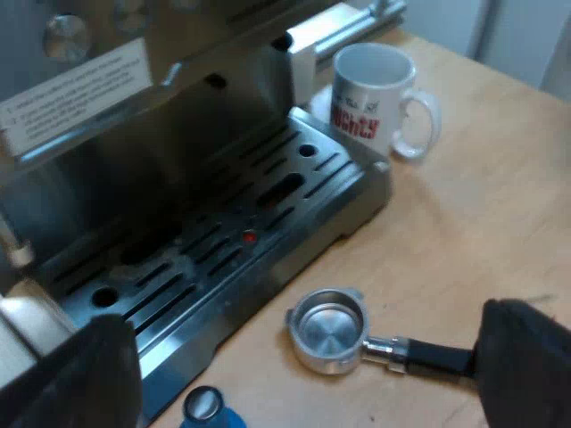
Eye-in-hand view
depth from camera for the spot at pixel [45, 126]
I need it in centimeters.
I'd say 22.6 cm.
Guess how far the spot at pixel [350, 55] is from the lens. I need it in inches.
I'd say 21.8 in.
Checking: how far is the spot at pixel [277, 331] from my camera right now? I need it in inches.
It's roughly 17.2 in from the lens.
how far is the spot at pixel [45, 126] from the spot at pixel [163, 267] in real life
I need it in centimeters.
Approximately 19.8 cm.
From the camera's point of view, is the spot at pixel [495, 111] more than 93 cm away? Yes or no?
no
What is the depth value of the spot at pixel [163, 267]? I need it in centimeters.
Its depth is about 41.0 cm.
